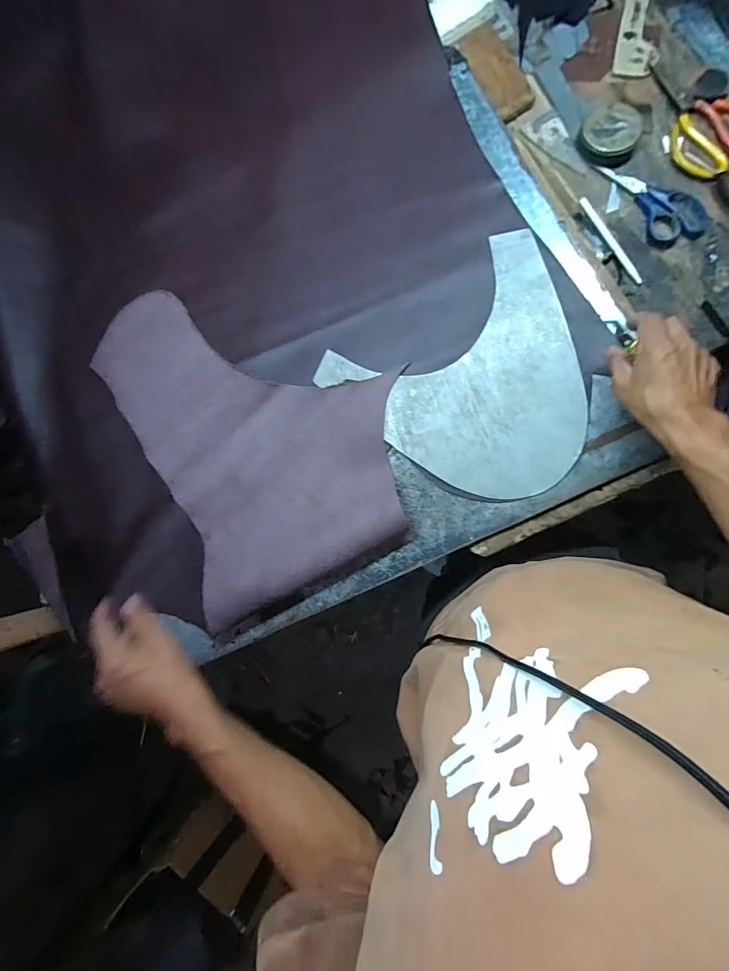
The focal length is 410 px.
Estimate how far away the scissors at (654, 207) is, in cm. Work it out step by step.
Edges: (594, 168), (701, 203)
Real span across the view ≈ 15.0 cm
Span in pixels = √((701 - 594)² + (203 - 168)²) = 113 px
Distance from the camera = focal length · real span / span in pixels = 410 · 15.0 / 113 = 54.4 cm
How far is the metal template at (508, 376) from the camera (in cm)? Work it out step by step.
Edges: (314, 383), (531, 233)
Real span across the view ≈ 34.8 cm
Span in pixels = √((531 - 314)² + (383 - 233)²) = 264 px
Distance from the camera = focal length · real span / span in pixels = 410 · 34.8 / 264 = 54.0 cm
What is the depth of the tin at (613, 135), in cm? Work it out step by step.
Edges: (577, 135), (642, 135)
Real span across the view ≈ 8.8 cm
Span in pixels = 642 - 577 = 65 px
Distance from the camera = focal length · real span / span in pixels = 410 · 8.8 / 65 = 55.5 cm
